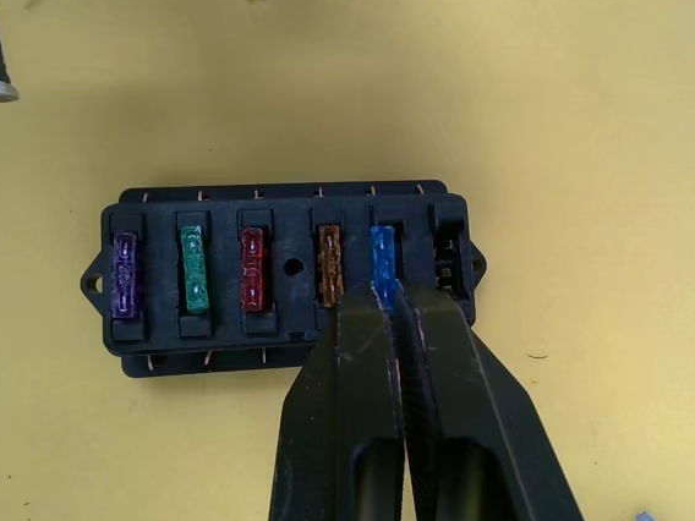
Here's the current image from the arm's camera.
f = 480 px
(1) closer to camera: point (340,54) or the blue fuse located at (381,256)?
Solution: The blue fuse located at (381,256)
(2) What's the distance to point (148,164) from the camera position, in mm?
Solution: 141 mm
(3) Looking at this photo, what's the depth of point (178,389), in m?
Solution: 0.134 m
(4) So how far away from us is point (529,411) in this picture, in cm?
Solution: 6.4 cm
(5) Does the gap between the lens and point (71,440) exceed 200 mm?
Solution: No
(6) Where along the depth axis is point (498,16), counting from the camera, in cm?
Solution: 16.3 cm
